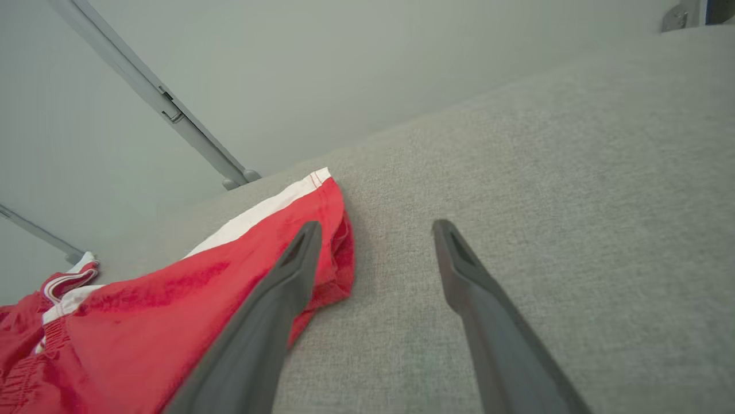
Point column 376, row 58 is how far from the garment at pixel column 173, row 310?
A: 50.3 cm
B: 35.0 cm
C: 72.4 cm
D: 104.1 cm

A

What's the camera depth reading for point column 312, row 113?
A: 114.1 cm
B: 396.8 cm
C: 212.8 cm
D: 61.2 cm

D

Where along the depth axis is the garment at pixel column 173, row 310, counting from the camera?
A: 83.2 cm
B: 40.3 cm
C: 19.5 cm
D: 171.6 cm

C

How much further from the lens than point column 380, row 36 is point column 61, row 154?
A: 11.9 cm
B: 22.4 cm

B

